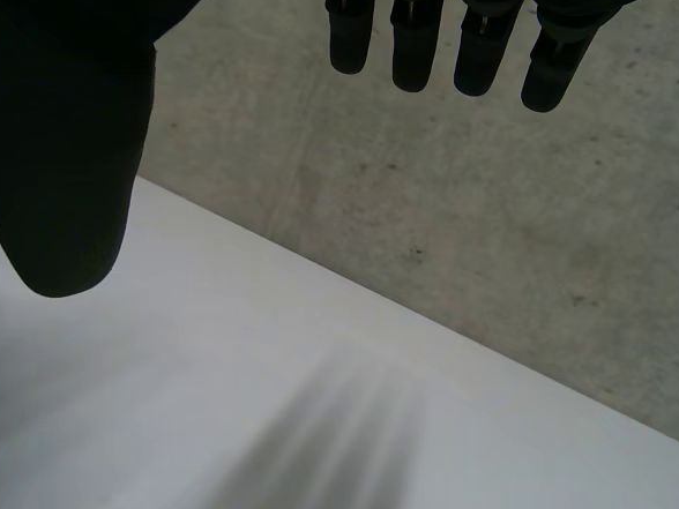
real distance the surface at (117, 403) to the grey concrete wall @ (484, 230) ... 18 in
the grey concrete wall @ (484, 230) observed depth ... 23 in
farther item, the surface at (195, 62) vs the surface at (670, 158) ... the surface at (195, 62)
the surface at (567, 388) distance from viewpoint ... 23 in
